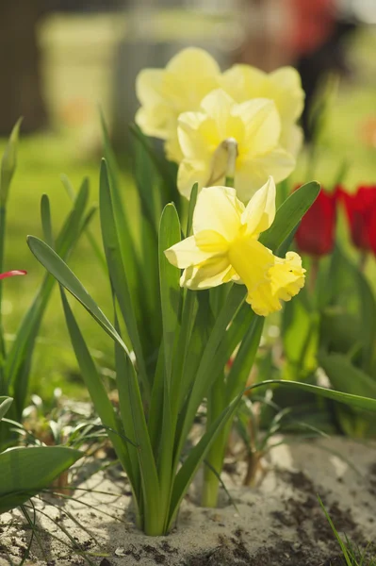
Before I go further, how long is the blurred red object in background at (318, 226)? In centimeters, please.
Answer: Approx. 5.6 cm.
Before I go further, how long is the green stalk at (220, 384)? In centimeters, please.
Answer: Approx. 27.8 cm.
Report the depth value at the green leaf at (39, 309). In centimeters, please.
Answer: Approx. 94.9 cm.
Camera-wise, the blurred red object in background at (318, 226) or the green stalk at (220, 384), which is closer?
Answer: The green stalk.
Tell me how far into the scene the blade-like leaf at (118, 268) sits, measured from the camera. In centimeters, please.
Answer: Approx. 88.1 cm.
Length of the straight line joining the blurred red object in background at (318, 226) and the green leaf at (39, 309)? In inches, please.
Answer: Approx. 10.7 in.
